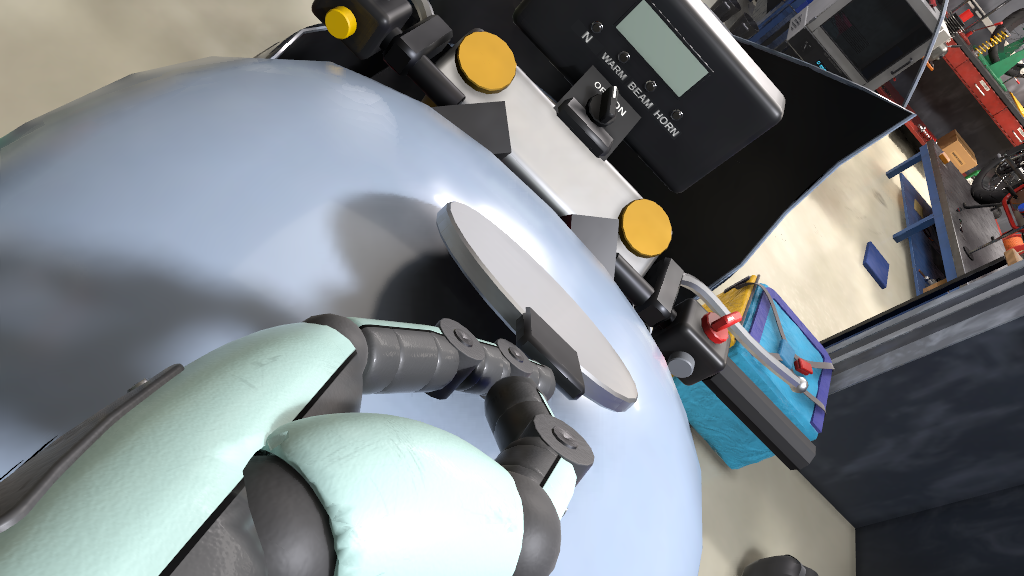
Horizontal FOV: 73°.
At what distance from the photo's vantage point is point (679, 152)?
66.3 cm

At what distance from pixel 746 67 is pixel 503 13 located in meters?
0.447

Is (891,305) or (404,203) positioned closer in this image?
(404,203)

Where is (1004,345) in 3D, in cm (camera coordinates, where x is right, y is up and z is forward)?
(142.4, -16.6, 200.3)

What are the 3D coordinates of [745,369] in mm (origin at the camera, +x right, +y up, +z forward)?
(689, -240, 2042)

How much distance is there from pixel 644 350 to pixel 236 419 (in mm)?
303

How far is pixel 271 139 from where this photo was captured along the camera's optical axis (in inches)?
10.37

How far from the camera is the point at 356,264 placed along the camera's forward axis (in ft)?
0.805

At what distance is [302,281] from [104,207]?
0.065m

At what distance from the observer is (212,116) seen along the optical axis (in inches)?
10.37

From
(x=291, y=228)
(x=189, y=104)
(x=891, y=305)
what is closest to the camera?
(x=291, y=228)

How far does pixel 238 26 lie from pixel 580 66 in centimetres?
152.0

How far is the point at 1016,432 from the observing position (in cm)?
214.6

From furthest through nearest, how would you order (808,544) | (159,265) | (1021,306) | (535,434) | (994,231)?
(994,231) → (808,544) → (1021,306) → (159,265) → (535,434)

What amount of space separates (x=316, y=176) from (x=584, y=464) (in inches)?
6.99

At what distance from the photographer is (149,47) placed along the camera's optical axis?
1634mm

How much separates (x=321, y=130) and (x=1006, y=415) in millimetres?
2481

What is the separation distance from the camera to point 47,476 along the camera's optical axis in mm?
63

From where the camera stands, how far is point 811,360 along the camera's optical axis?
2.273 m

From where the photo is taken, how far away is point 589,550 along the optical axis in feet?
0.842

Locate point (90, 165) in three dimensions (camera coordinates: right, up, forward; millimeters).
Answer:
(-140, 41, 230)

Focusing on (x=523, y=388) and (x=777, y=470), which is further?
(x=777, y=470)
